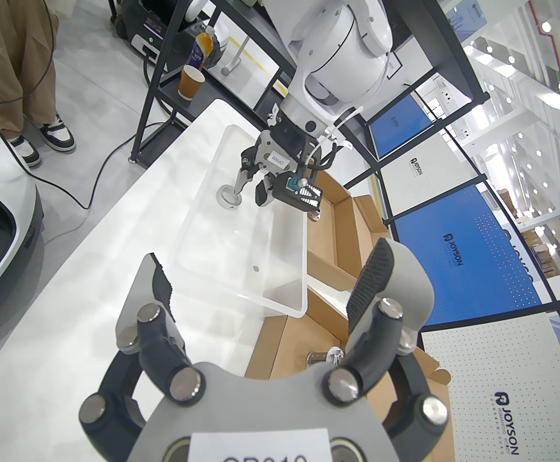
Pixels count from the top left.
[request] Not the pixel distance, the real one: how far is pixel (366, 51) from pixel (412, 289)? I need it in centimetres. Use a full sentence.
[reply] The Euclidean distance from pixel (366, 51) to pixel (412, 289) measures 26.7 centimetres.
[request] Depth estimate for pixel (239, 250), please. I need it in centimetres. Use a full sentence.
[reply] The distance from the camera to pixel (239, 250) is 37.1 centimetres.
[request] Pixel (448, 394) is how far from the camera? I need it in centimetres. Use a full sentence.
[reply] From the viewpoint of this photo, pixel (448, 394) is 40.9 centimetres away.
